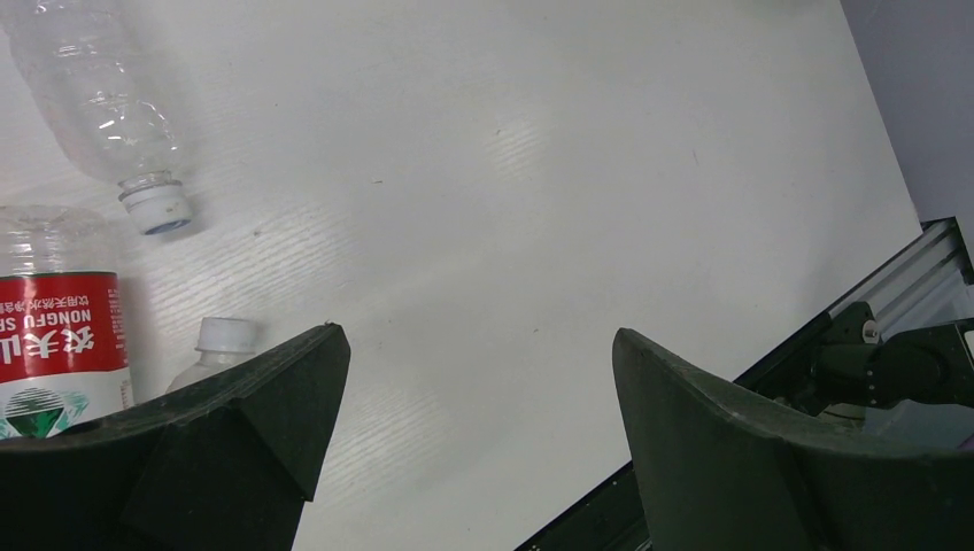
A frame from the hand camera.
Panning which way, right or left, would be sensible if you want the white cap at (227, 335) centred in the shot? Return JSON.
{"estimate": "left"}

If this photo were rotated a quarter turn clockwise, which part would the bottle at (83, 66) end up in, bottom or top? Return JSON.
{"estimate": "top"}

